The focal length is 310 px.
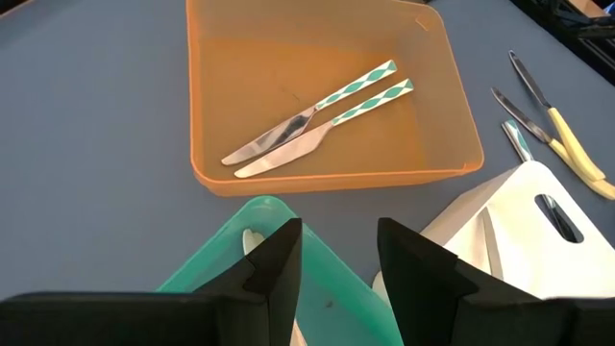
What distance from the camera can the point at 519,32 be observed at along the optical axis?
0.476 m

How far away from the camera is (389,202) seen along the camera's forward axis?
318mm

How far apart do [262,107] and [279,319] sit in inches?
10.41

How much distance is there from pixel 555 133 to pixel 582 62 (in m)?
0.174

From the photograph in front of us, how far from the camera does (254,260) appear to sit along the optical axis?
72 mm

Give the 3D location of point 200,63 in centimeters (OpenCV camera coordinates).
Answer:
(-10.6, -10.9, 29.9)

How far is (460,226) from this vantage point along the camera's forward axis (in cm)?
24.4

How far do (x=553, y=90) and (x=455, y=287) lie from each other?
53.8 centimetres

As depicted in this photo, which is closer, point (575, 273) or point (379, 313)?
point (379, 313)

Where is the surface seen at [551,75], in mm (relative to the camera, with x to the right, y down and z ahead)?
(365, -153, 467)

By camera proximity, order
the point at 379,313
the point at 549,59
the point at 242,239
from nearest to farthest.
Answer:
1. the point at 379,313
2. the point at 242,239
3. the point at 549,59

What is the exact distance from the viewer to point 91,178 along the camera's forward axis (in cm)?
24.7

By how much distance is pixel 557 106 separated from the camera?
0.449 m

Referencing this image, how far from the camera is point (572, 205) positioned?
0.283 meters

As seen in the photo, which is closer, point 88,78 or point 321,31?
point 88,78

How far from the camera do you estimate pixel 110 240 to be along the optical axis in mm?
237

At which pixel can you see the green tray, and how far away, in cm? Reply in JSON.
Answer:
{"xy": [327, 298], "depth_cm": 26.5}

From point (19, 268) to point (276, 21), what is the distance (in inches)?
11.55

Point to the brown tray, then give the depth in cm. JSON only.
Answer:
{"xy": [208, 106], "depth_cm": 29.3}
